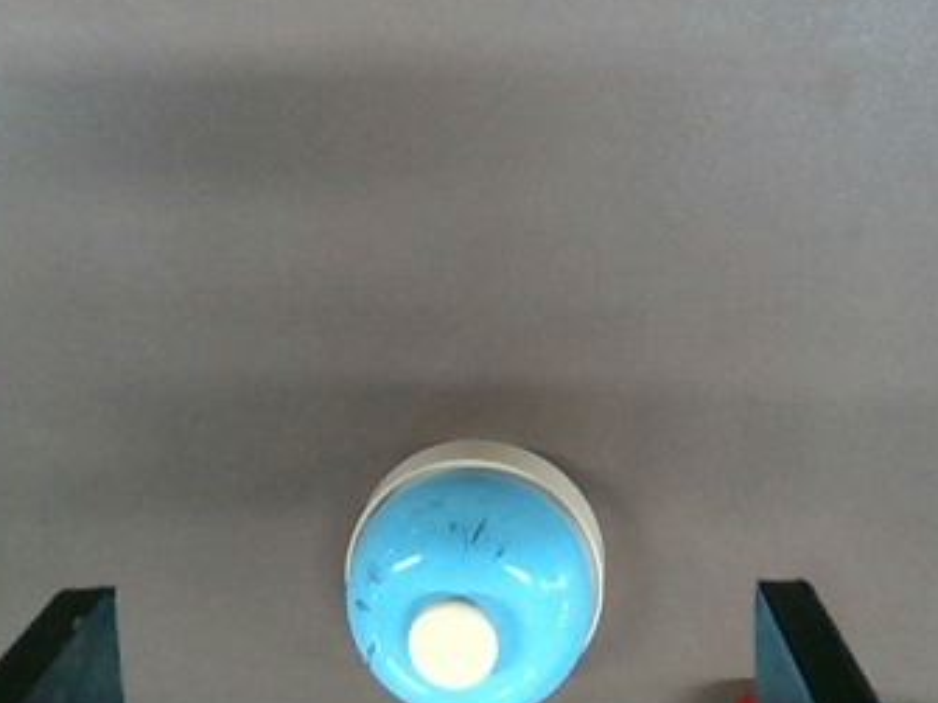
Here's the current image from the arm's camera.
sideways offset the bell at [469, 586] vs gripper
0.3 centimetres right
fingertips to the bell at [469, 586], forward component along the tool axis only?
1) 7.0 centimetres 2) 4.5 centimetres
1)
